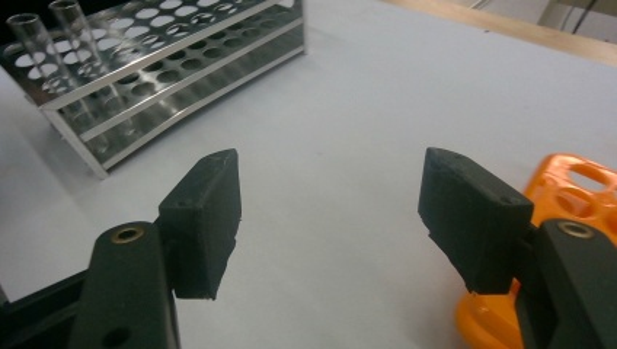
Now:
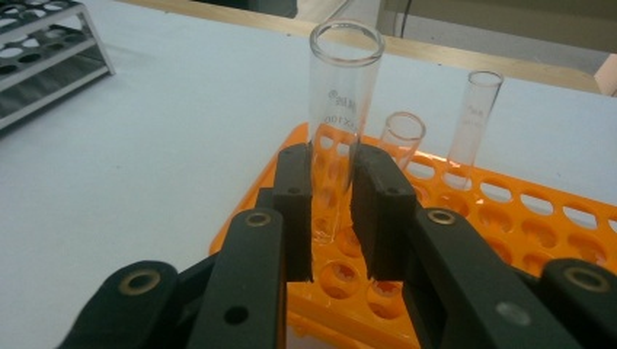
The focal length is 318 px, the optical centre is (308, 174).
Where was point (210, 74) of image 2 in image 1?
[401, 67]
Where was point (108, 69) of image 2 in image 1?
[303, 48]
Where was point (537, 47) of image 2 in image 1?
out of view
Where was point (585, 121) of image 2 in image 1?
out of view
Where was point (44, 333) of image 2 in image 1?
[268, 309]
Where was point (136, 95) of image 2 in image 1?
[329, 79]
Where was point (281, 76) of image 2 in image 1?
[482, 80]
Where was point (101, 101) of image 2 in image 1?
[296, 80]
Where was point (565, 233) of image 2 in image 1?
out of view
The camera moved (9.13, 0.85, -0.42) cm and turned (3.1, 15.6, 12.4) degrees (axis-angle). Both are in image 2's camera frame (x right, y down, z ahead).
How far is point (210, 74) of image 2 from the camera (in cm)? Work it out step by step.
In image 1: (401, 67)
Lens distortion: small
With the camera's turn undone = (401, 67) rotated by (-3.1, -15.6, -12.4) degrees = (290, 81)
Shift in x = 290 - 210 = 80 px
Pixels from centre = 290 - 308 = -18 px
Depth = (focal length * move right - pixels from centre * move ahead) / shift = (318 * 9.13 - (-18) * (-0.42)) / 80 = (2903.34 - 7.56) / 80 = 2895.78 / 80 = 36.2 cm
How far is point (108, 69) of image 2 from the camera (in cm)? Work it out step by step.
In image 1: (303, 48)
Lens distortion: small
With the camera's turn undone = (303, 48) rotated by (-3.1, -15.6, -12.4) degrees = (189, 75)
Shift in x = 189 - 108 = 81 px
Pixels from centre = 189 - 308 = -119 px
Depth = (focal length * move right - pixels from centre * move ahead) / shift = (318 * 9.13 - (-119) * (-0.42)) / 81 = (2903.34 - 49.98) / 81 = 2853.36 / 81 = 35.2 cm
